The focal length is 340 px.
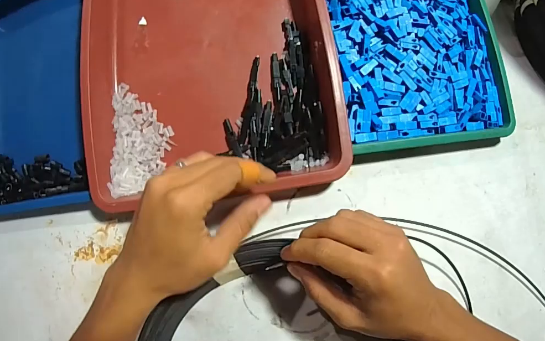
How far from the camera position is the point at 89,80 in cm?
31.6

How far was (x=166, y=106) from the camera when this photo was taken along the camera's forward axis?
365 millimetres

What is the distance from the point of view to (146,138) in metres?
0.360

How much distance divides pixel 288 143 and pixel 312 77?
0.257 feet

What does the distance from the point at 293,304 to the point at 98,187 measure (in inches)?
8.91

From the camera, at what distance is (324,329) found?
0.295m

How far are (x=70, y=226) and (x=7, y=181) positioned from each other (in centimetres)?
12.4

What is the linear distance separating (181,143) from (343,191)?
7.19 inches

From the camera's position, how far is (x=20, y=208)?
1.112 ft

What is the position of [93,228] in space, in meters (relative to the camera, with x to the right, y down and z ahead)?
(-0.203, 0.065, 0.345)

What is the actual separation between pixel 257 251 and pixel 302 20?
0.257m

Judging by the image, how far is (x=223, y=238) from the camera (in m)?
0.236

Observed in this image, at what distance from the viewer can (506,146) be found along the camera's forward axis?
365 mm

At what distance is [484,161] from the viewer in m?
0.357

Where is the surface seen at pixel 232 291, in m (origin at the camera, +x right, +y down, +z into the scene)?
(-0.038, 0.117, 0.315)

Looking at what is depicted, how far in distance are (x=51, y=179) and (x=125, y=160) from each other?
0.112 meters

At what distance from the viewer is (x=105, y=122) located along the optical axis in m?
0.338

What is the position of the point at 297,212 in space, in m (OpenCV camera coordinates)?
(0.025, 0.043, 0.346)
